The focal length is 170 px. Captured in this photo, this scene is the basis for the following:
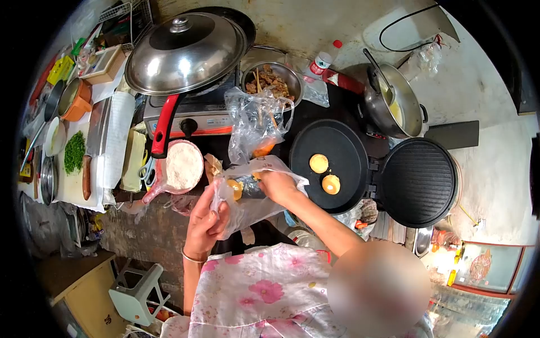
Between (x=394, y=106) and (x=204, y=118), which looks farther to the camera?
(x=394, y=106)

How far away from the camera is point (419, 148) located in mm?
471

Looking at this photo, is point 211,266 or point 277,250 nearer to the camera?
point 211,266

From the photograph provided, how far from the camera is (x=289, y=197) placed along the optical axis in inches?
15.53

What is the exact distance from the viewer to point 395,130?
1.738 ft

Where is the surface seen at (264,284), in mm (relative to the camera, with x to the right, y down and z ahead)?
(-31, 200, 277)

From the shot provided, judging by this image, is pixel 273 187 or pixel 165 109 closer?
pixel 165 109

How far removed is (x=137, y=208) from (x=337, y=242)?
1274 mm

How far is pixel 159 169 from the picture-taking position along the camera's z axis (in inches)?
16.99

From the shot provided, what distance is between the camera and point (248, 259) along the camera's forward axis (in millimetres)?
319

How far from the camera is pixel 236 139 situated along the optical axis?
39.8cm

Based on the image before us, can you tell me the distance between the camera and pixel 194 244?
10.11 inches

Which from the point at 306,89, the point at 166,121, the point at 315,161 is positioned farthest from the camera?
the point at 306,89

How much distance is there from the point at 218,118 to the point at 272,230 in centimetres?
43.8

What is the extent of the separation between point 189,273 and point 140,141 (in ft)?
1.475

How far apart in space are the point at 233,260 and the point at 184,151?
342 millimetres

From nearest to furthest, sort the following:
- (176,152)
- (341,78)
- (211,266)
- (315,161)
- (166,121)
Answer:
(166,121) < (211,266) < (176,152) < (315,161) < (341,78)

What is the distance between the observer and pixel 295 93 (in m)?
0.571

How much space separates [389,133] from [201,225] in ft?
2.361

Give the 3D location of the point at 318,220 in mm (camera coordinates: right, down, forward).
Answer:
(80, 95, 362)

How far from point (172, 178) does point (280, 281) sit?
0.416m

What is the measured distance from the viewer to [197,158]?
46.4 cm

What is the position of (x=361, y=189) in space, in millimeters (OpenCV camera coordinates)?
(310, 47, 617)
